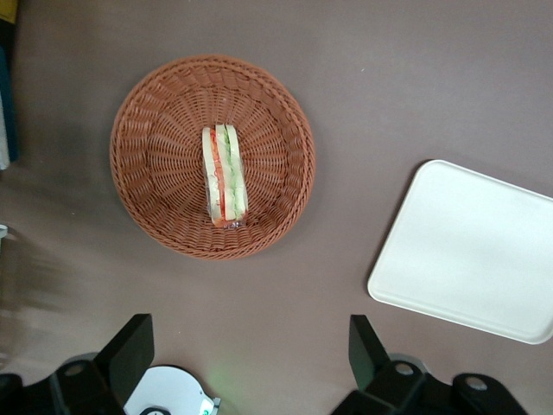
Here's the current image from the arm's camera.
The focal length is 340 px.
how wide would u say the brown wicker basket @ (194, 92) is
Report lengths in cm. Round it. -> 29 cm.
I want to know how far the brown wicker basket @ (194, 92) is from the sandwich @ (227, 196). Report lengths in cm. Round it. -> 18 cm.
How much distance separates the camera from the sandwich @ (227, 196), in cm? Round it. -> 43 cm.
